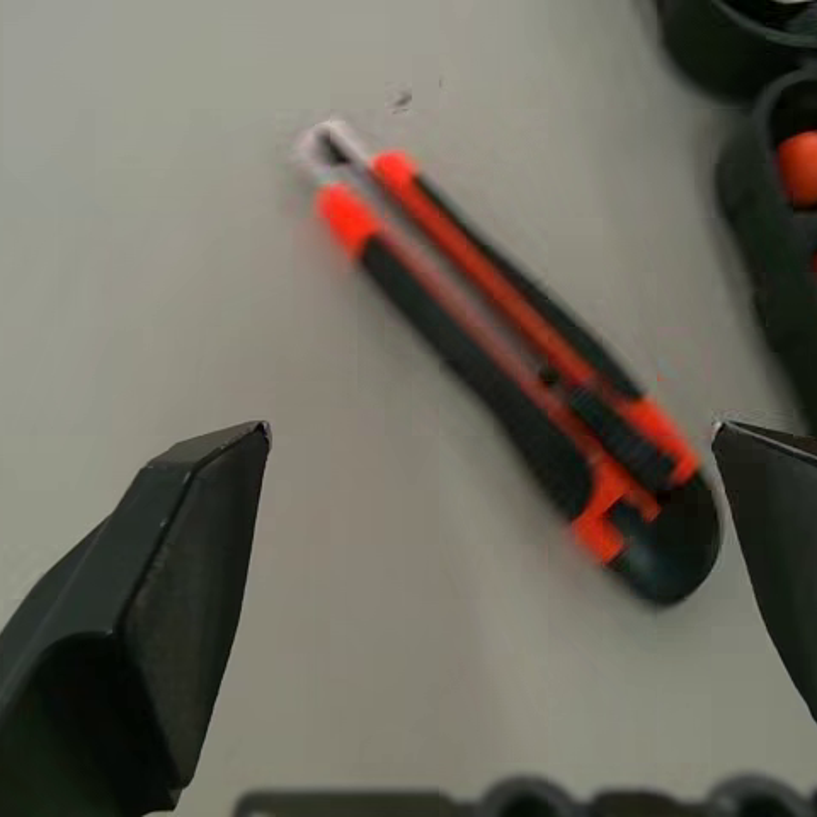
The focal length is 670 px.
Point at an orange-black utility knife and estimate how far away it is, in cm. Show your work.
Position in the image: (611, 460)
Edge pixels: (468, 387), (564, 310)
Apparent size = √((564 − 468)² + (387 − 310)²) = 123 px
True size ≈ 3.2 cm
Depth = focal length × true size / apparent size = 670 × 3.2 / 123 = 17.4 cm
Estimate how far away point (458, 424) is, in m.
0.172
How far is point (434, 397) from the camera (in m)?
0.173
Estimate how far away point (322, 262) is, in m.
0.179
